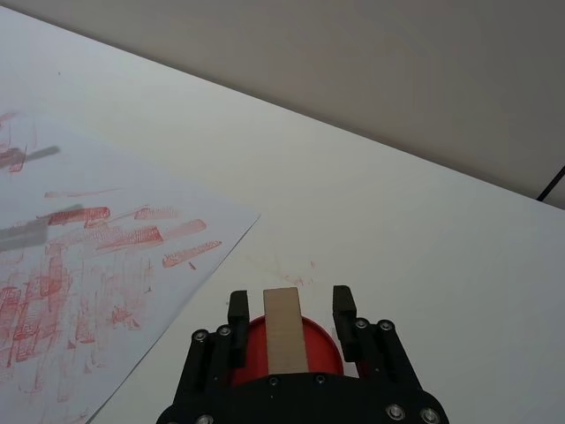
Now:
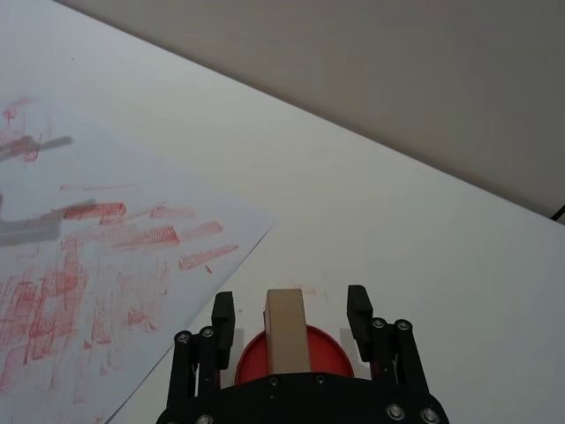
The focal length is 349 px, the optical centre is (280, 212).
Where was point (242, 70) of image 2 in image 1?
[224, 73]
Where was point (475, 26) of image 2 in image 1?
[443, 10]
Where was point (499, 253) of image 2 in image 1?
[485, 234]
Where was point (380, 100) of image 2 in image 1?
[360, 92]
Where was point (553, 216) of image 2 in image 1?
[539, 197]
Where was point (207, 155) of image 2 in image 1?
[191, 157]
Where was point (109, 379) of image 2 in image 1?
[93, 377]
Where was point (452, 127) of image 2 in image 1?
[431, 114]
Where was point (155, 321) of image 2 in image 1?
[139, 319]
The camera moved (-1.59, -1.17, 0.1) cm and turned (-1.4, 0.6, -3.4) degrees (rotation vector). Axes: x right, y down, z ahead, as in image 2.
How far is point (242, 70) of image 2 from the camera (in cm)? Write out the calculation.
In image 1: (224, 73)
Lens distortion: small
With the camera's turn undone = (224, 73) rotated by (1.4, -0.6, 3.4) degrees = (228, 60)
Shift in x = 228 - 242 = -14 px
Pixels from centre = 228 - 280 = -52 px
Depth = (focal length * move right - pixels from centre * move ahead) / shift = (349 * (-1.59) - (-52) * 0.1) / (-14) = (-554.91 - (-5.2)) / (-14) = -549.71 / (-14) = 39.3 cm
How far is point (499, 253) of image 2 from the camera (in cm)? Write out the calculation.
In image 1: (485, 234)
Lens distortion: small
With the camera's turn undone = (485, 234) rotated by (1.4, -0.6, 3.4) degrees = (478, 237)
Shift in x = 478 - 499 = -21 px
Pixels from centre = 478 - 280 = 198 px
Depth = (focal length * move right - pixels from centre * move ahead) / shift = (349 * (-1.59) - 198 * 0.1) / (-21) = (-554.91 - 19.8) / (-21) = -574.71 / (-21) = 27.4 cm
